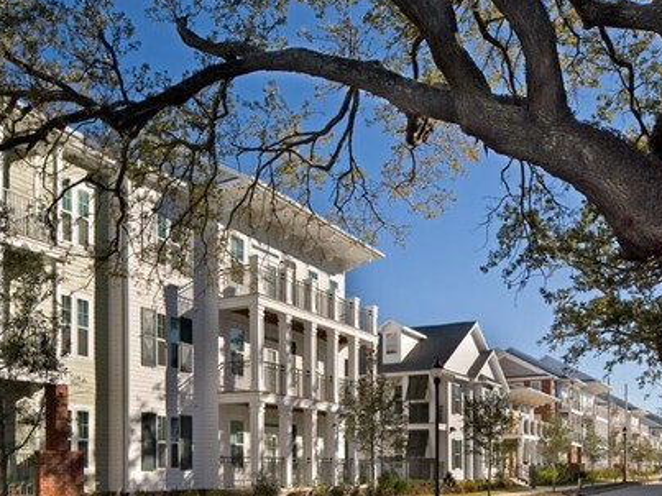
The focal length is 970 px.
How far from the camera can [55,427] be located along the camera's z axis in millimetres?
25025

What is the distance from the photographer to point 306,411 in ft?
125

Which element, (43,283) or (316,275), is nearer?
(43,283)

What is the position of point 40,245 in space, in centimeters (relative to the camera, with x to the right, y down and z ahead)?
(-741, -6, 2453)

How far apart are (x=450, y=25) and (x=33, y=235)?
18.9m

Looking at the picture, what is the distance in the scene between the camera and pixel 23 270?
14.5 m

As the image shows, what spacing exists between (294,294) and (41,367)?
22.7 meters

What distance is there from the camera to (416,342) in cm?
6204

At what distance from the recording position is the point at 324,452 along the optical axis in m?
39.8

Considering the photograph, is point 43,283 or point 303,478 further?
point 303,478

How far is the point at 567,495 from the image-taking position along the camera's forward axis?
49.9 metres

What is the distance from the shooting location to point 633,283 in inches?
806

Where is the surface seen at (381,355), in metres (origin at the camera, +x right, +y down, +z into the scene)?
(3.12, 6.63, 59.95)

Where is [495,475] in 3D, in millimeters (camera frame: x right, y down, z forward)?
(10181, 14127, 60611)

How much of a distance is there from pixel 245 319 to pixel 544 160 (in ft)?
95.6

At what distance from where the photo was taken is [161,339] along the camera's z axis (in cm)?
3105

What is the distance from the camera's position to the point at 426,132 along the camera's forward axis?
13.3 m

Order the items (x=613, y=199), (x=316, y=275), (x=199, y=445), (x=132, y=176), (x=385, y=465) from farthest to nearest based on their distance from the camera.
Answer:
1. (x=385, y=465)
2. (x=316, y=275)
3. (x=199, y=445)
4. (x=132, y=176)
5. (x=613, y=199)

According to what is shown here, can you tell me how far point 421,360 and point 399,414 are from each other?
24.7 metres

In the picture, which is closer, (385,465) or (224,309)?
(224,309)

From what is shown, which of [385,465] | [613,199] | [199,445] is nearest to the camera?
[613,199]

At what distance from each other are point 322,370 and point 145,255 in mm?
25270

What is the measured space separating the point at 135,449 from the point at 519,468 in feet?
161
